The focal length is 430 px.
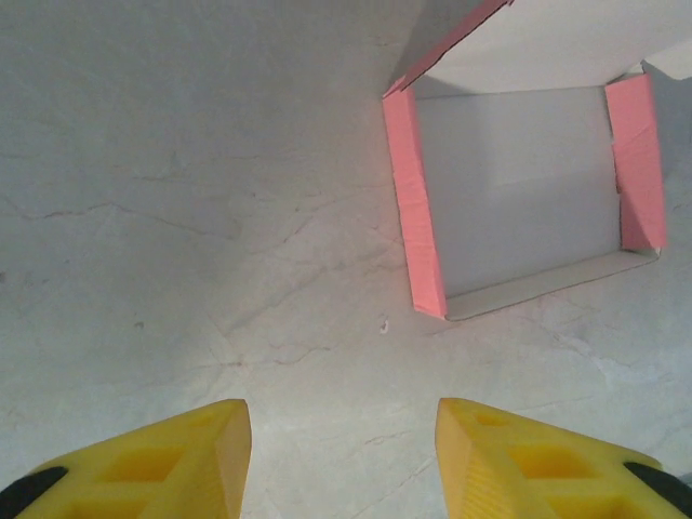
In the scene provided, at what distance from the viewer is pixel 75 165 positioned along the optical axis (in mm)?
194

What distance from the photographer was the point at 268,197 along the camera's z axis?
229 mm

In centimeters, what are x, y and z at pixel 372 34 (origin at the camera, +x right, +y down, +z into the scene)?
(1.9, -13.2, 24.6)

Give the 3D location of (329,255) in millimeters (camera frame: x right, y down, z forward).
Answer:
(-6, -3, 244)

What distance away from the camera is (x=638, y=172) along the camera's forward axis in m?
0.314

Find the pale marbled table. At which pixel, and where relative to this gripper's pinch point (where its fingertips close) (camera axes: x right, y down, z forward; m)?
[163,216], offset (-0.088, -0.057, 0.117)

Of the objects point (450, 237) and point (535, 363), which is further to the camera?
point (535, 363)

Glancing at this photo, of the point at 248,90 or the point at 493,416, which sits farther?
the point at 248,90

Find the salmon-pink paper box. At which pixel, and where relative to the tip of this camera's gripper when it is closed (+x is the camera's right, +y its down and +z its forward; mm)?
(416, 207), offset (43, -66, 148)

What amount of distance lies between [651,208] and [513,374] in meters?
0.161

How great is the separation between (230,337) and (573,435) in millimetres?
183

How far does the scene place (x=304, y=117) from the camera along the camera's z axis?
0.234 m

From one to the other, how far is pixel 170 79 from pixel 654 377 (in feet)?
1.422

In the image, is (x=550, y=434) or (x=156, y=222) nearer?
(x=550, y=434)

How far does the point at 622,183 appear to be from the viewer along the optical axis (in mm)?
326

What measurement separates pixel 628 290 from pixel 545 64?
20.5 centimetres

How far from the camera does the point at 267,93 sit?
8.88 inches

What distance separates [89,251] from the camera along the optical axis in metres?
0.199

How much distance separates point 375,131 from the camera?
0.251 metres
